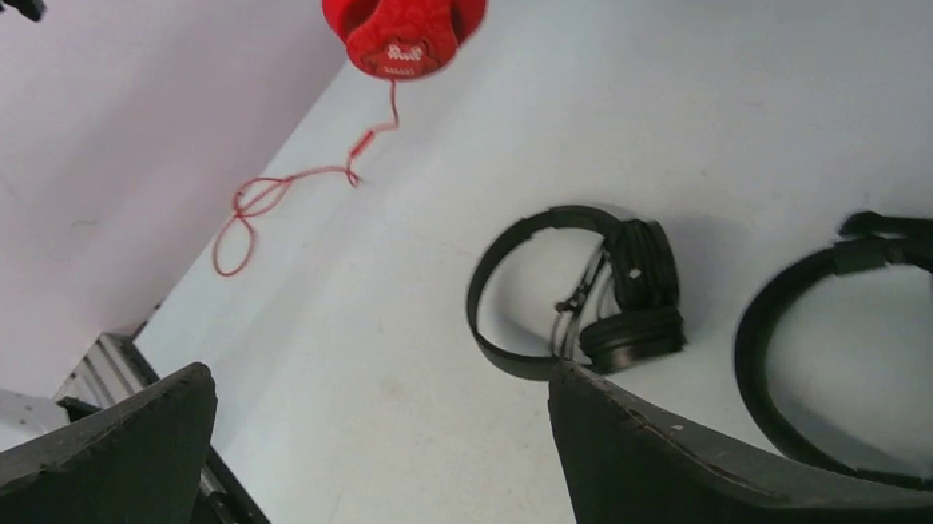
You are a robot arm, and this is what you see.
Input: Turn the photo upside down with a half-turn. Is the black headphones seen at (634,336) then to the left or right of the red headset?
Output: Left
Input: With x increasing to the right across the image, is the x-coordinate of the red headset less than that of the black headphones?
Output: Yes
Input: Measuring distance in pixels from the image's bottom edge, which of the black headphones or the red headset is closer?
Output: The black headphones
